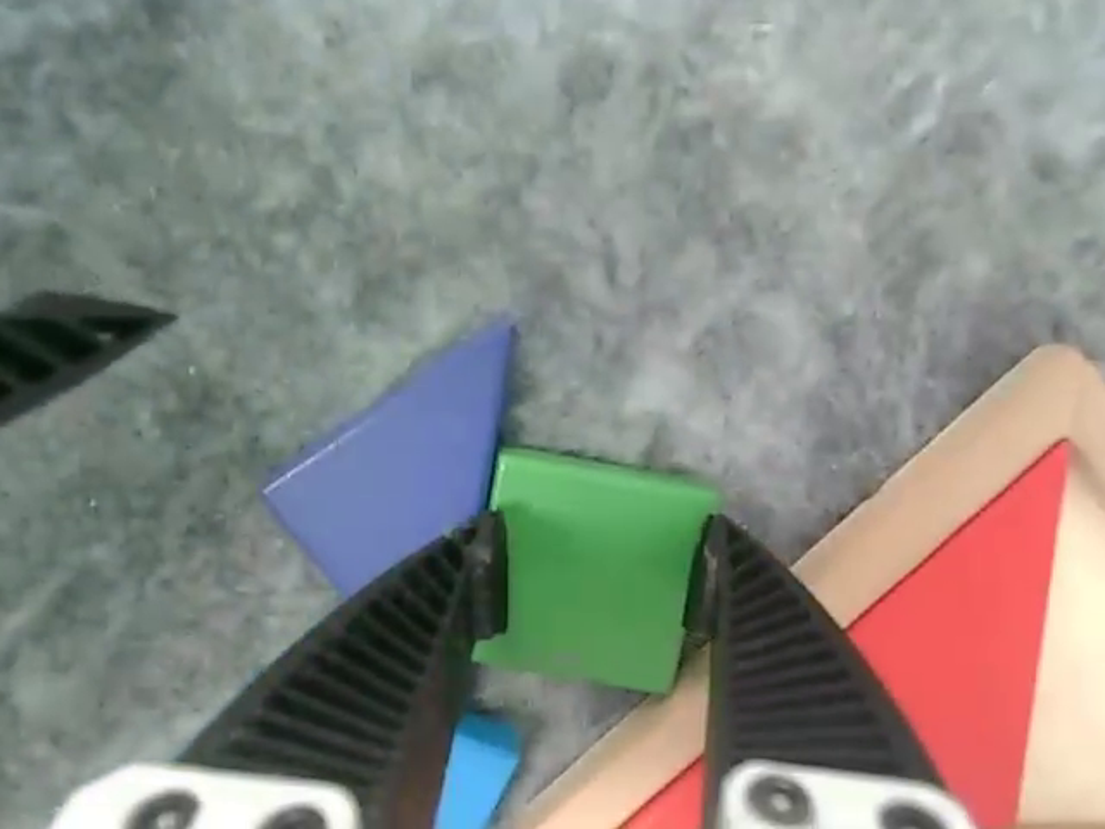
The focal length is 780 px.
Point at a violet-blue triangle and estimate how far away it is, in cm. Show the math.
Position in the image: (406, 468)
Edges: (304, 548), (507, 393)
Size in pixels = √((507 - 304)² + (548 - 393)²) = 255 px
Actual size ≈ 4.0 cm
Distance from the camera = focal length · actual size / size in pixels = 780 · 4.0 / 255 = 12.2 cm
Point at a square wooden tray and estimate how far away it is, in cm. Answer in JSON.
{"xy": [967, 468], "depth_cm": 12.4}
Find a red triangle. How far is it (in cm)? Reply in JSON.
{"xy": [941, 641], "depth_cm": 12.9}
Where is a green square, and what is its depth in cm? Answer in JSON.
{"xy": [596, 589], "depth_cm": 12.5}
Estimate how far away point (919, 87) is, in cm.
12.0
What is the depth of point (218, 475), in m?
0.127
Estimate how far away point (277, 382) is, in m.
0.125
